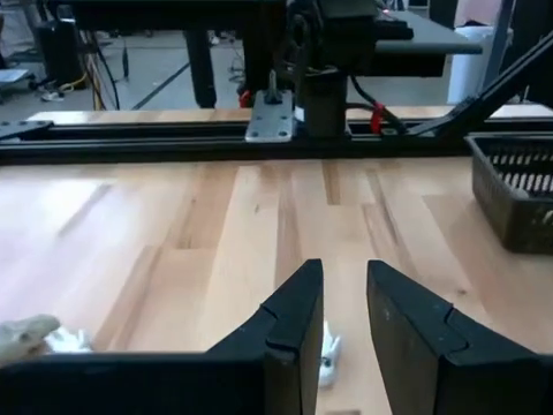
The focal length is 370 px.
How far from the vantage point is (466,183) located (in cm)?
34.7

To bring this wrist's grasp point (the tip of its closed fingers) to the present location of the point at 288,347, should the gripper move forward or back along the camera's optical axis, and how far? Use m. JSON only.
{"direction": "back", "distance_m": 0.049}

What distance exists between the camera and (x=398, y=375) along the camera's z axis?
0.07m

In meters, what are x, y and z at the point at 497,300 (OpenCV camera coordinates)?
(0.139, 0.058, 0.222)

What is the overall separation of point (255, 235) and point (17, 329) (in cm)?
15.3

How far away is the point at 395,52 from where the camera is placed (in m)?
0.65

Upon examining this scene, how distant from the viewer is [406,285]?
0.08 meters

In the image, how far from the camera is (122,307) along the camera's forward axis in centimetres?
23.9

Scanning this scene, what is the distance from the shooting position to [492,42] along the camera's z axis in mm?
2694

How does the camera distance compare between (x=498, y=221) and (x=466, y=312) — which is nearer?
(x=466, y=312)

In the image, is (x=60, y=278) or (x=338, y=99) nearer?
(x=60, y=278)

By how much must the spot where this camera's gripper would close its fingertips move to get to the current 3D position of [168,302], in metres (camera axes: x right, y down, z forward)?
(-0.087, 0.039, 0.132)

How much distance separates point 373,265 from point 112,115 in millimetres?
530

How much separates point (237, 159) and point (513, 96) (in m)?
0.30

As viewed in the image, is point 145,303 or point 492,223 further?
point 492,223

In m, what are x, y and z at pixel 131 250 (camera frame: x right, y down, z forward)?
(-0.106, 0.032, 0.287)

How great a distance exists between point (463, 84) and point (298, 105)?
3.00m

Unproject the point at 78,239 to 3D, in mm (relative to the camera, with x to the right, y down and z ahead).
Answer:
(-152, 24, 302)

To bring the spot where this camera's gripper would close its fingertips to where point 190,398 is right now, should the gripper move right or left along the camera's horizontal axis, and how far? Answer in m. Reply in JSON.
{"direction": "left", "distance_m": 0.029}

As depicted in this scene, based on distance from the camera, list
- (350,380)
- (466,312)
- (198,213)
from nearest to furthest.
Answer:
(350,380) < (466,312) < (198,213)

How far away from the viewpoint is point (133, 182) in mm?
379

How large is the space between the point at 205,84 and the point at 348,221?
2364mm

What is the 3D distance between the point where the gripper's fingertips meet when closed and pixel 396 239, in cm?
18.7

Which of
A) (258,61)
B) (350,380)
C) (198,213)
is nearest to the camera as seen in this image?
(350,380)

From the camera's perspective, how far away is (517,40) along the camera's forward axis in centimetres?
281.0

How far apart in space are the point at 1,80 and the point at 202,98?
2198mm

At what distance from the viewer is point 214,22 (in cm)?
66.8
